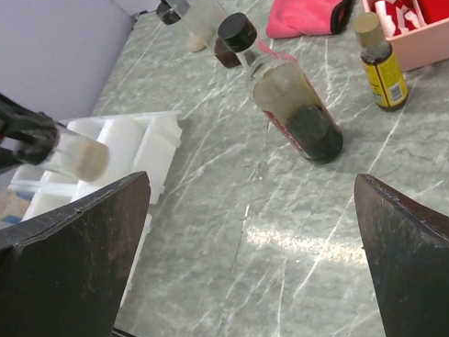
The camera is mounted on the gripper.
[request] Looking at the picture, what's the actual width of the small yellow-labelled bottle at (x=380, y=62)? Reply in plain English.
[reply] Close to 36 millimetres.
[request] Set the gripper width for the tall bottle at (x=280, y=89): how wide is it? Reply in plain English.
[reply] It's about 60 millimetres across.
